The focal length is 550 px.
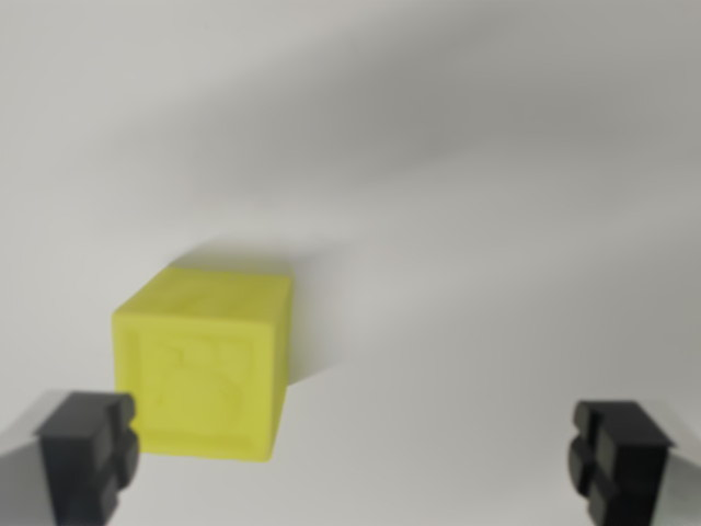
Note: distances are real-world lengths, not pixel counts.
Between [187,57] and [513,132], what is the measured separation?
0.416ft

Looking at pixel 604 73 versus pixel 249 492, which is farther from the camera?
pixel 249 492

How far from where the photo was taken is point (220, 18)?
8.12 inches

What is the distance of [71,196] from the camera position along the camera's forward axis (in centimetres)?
22.6

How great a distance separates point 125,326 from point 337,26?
131 millimetres

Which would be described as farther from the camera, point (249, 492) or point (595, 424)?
point (249, 492)

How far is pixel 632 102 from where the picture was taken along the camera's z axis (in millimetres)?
211

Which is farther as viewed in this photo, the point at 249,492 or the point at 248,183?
the point at 249,492

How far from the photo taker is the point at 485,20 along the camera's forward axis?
20.4 centimetres

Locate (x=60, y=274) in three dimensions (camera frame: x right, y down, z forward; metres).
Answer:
(-0.126, 0.004, 0.235)

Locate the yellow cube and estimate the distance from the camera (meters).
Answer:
(208,367), 0.192 meters

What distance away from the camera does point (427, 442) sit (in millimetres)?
252

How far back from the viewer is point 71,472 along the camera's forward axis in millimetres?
88

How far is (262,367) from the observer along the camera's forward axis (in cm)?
19.0

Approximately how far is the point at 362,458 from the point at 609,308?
127mm

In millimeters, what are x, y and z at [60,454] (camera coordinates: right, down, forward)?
(-47, 30, 87)

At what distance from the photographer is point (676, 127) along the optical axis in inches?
8.39

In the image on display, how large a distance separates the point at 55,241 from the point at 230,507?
143 mm
